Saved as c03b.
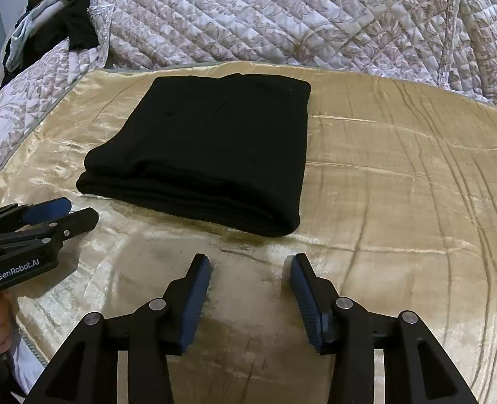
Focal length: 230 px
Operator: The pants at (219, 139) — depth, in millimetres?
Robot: 149 mm
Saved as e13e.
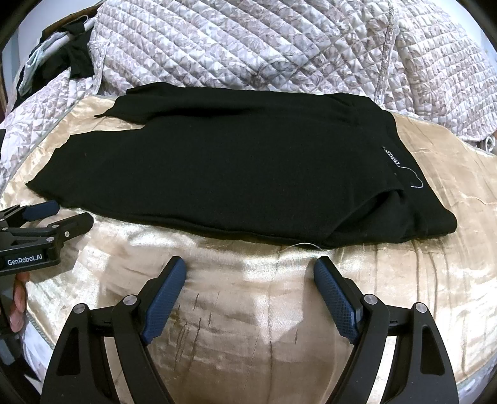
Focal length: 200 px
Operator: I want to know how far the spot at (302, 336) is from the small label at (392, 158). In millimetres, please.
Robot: 207 mm
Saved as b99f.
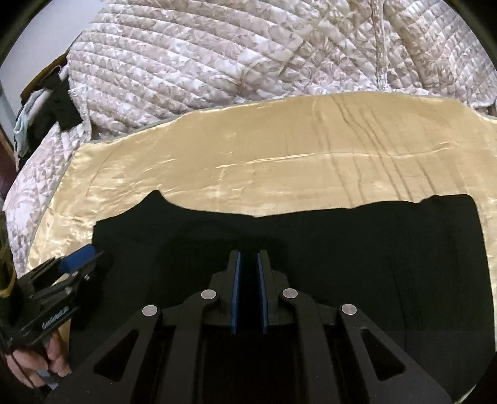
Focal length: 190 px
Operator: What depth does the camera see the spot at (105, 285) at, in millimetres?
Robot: 137 mm
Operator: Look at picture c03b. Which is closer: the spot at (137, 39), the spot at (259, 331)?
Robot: the spot at (259, 331)
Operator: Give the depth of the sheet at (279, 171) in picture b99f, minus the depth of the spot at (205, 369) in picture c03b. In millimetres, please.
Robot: 93 mm
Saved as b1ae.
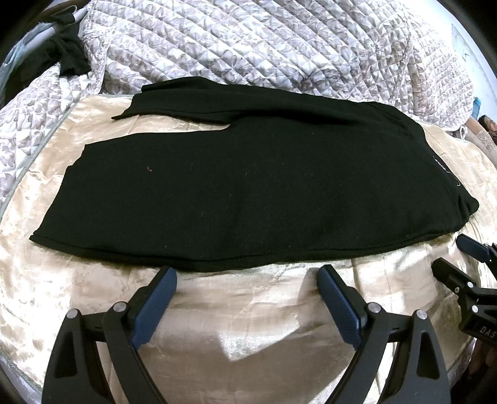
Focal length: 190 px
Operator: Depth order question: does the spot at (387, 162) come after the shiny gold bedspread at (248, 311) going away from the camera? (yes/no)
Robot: yes
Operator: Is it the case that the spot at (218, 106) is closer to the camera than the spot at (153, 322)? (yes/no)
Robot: no
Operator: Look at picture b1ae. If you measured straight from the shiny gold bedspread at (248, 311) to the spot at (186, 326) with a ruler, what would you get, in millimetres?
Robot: 36 mm
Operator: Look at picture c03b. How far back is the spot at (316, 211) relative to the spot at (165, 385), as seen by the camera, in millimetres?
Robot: 99 mm
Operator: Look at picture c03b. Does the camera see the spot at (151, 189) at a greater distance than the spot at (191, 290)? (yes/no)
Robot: yes
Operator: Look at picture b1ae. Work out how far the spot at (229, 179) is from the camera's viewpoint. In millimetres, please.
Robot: 159 mm
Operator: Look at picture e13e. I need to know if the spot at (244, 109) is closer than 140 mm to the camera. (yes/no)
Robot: no
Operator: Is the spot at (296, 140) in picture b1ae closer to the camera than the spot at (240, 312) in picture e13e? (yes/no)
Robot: no
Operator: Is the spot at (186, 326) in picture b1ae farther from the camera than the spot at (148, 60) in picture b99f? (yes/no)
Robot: no
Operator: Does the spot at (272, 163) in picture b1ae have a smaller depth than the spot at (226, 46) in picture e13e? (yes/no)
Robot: yes
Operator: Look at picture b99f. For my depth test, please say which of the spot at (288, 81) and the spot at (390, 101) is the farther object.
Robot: the spot at (288, 81)
